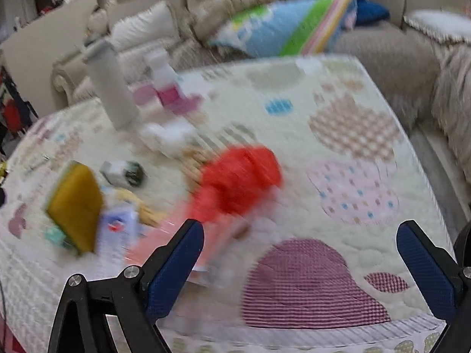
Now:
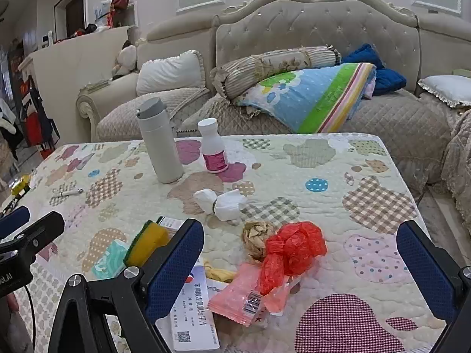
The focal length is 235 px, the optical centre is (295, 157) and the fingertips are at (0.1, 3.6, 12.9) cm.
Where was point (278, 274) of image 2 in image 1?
[212, 211]
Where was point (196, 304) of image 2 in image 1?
[121, 256]
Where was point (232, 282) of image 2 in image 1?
[160, 226]
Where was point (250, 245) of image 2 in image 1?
[189, 179]
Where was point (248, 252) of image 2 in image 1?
[188, 189]
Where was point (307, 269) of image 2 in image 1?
[257, 205]
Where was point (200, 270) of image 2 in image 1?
[132, 216]
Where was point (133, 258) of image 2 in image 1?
[54, 206]
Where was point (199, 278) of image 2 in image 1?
[130, 225]
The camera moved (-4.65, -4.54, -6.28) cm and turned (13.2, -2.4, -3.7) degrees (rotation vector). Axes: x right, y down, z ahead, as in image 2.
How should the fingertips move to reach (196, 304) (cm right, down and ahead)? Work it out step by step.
Match in image 1: (121, 256)
Lens distortion: too large to triangulate
Depth ≈ 19.7 cm
Right of the camera ≈ -10.6 cm
Down from the camera ≈ 15.7 cm
From the fingertips = (right, down, depth) − fingertips = (-10.6, 15.7, 19.7) − (0.1, 3.6, 12.9) = (-10.7, 12.1, 6.8) cm
Is that point where the fingertips would close? no
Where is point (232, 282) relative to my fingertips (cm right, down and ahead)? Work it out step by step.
Match in image 1: (160, 226)
Lens distortion: too large to triangulate
Depth ≈ 21.8 cm
Right of the camera ≈ -6.8 cm
Down from the camera ≈ 13.4 cm
From the fingertips = (right, down, depth) − fingertips = (-6.8, 13.4, 21.8) − (0.1, 3.6, 12.9) = (-6.9, 9.8, 8.9) cm
Is that point where the fingertips would close? no
